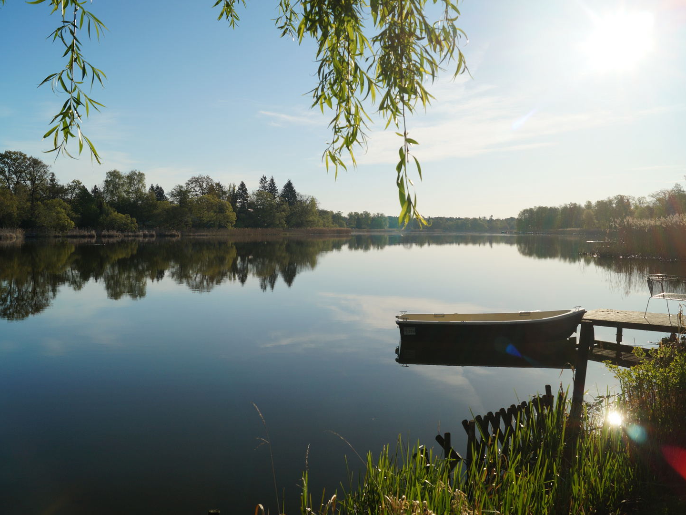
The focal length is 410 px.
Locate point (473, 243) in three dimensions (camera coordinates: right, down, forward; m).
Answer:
(21.64, -2.32, 67.83)

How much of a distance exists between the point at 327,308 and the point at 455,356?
20.0ft

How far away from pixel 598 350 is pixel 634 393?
5.39 m

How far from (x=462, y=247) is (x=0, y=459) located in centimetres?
5262

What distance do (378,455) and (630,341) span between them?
321 inches

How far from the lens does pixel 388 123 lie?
3.27 meters

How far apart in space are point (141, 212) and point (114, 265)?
53796 mm

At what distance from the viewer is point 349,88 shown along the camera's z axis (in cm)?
352

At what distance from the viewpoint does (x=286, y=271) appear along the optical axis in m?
24.6

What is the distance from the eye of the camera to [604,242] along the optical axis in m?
35.0

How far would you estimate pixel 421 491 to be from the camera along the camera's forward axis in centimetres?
296

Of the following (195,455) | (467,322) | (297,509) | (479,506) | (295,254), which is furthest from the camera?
(295,254)

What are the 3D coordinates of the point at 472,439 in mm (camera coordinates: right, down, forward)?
(1251, 1754, 3935)

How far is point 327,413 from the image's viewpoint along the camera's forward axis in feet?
20.4

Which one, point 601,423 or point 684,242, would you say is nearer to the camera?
point 601,423

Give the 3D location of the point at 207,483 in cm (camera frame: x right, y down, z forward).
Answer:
(-144, 241, 445)

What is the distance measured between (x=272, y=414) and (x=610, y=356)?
23.6 feet

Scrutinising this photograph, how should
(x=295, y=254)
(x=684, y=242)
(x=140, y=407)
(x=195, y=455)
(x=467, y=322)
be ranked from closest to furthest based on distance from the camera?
(x=195, y=455) < (x=140, y=407) < (x=467, y=322) < (x=684, y=242) < (x=295, y=254)

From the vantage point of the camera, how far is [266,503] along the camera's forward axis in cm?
420

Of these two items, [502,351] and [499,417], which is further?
[502,351]

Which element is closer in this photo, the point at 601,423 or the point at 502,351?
the point at 601,423

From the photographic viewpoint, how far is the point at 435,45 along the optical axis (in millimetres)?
3131

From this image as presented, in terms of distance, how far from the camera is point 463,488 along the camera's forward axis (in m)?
3.31
